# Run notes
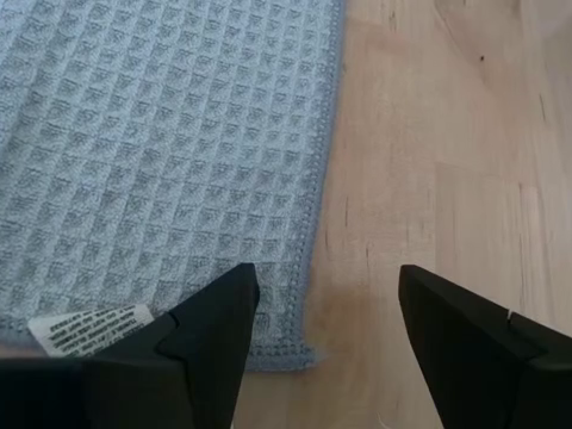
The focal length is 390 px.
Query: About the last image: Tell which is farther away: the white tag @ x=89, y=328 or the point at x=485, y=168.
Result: point at x=485, y=168
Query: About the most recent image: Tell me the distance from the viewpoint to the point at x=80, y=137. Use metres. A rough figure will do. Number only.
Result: 0.11
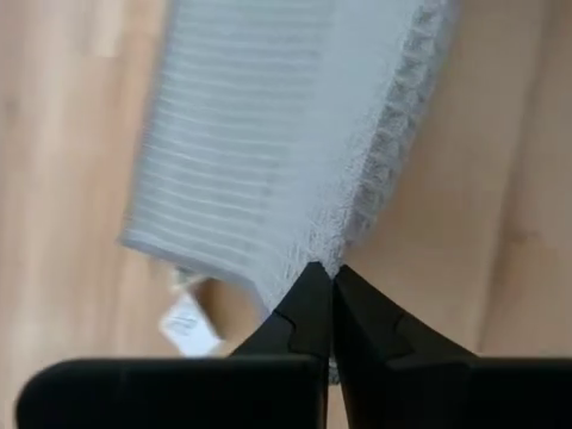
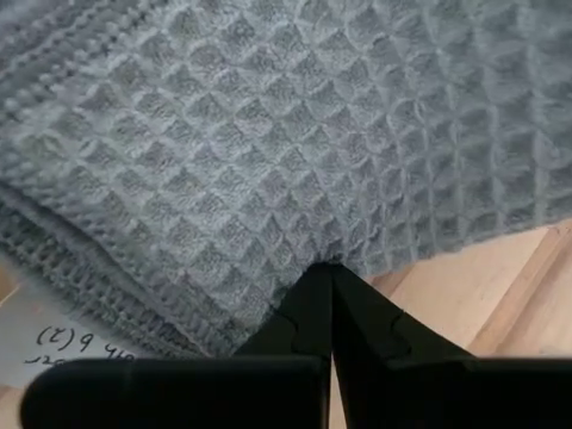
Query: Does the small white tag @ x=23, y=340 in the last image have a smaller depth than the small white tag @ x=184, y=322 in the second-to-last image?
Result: Yep.
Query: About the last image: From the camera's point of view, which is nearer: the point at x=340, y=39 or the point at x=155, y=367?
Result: point at x=155, y=367
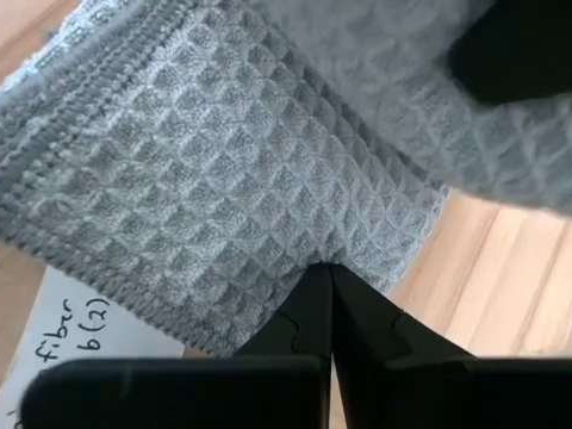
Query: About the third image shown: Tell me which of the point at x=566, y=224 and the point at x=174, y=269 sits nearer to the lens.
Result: point at x=174, y=269
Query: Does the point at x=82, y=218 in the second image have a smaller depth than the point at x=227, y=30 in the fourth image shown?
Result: Nope.
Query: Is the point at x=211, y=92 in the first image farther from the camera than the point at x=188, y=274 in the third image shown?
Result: Yep.
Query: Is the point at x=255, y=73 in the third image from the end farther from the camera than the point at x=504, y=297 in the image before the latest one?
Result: Yep.
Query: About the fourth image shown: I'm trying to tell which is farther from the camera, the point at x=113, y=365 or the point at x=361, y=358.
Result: point at x=361, y=358
